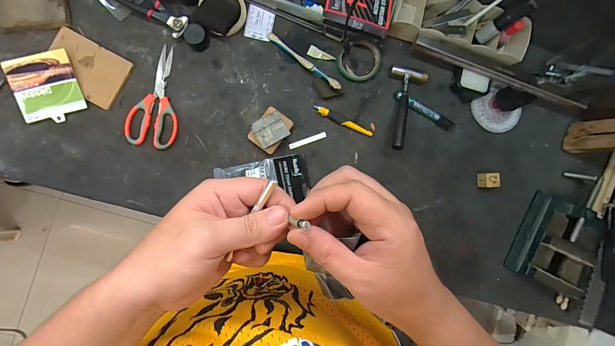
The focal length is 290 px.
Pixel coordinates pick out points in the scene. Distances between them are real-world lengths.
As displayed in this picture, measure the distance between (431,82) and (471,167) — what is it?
0.668 feet

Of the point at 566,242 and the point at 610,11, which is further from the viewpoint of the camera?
the point at 566,242

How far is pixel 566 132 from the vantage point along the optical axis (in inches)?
26.24

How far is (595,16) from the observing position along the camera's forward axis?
0.530 metres

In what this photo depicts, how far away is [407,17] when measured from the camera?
635 millimetres

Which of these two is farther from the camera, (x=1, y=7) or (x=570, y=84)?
(x=570, y=84)

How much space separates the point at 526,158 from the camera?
2.153ft

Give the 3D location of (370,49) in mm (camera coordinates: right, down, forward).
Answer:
(132, -260, 616)

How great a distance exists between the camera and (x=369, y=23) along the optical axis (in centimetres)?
55.0

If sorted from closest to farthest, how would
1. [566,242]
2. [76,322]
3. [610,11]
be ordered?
[76,322]
[610,11]
[566,242]

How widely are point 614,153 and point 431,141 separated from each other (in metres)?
0.436

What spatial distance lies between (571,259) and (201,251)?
0.757m

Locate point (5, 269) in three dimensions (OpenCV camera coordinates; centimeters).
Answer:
(-130.1, 41.6, 125.6)

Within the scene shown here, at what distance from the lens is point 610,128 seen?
1.940 feet

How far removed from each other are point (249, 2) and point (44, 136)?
47.7 centimetres

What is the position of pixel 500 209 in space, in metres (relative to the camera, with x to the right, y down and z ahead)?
(0.427, 0.082, 0.647)

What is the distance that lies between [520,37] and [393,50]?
0.844ft

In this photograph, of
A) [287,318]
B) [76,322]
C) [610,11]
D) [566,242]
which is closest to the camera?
[76,322]

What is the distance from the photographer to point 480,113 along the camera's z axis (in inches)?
25.46

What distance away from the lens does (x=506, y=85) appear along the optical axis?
633mm

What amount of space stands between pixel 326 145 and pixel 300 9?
0.912 ft

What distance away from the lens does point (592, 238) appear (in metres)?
0.628

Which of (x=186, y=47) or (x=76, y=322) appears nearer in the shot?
(x=76, y=322)
